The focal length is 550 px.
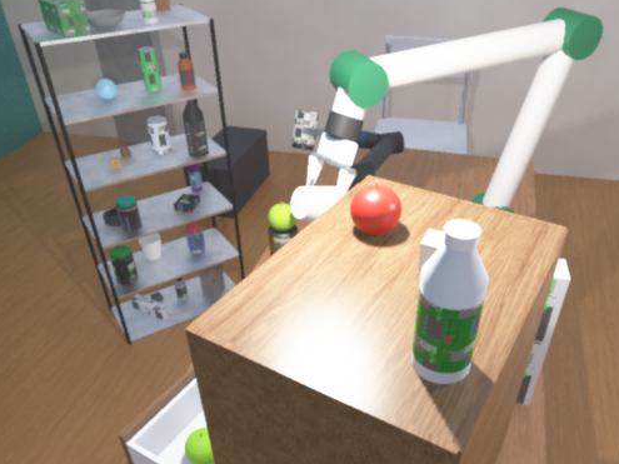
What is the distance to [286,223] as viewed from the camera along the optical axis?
46.82 inches

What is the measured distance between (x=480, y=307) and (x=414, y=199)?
368mm

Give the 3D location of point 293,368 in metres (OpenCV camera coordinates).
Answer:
(-0.016, 0.137, 0.546)

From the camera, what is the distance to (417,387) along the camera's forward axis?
52.0cm

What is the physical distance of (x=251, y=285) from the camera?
0.662 m

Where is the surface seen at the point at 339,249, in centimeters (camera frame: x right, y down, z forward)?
(4.0, 2.4, 72.3)

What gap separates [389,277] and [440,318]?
0.191m

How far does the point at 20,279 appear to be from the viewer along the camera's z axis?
254.1cm

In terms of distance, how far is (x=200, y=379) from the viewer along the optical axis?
2.087 feet

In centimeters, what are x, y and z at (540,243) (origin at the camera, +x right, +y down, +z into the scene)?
(30.9, 1.6, 72.4)

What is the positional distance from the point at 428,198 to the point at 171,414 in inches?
23.58

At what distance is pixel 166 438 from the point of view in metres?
1.000

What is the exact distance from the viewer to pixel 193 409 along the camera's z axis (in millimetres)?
1048

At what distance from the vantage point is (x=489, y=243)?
2.384ft

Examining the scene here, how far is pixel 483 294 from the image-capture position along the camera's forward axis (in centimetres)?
47.4
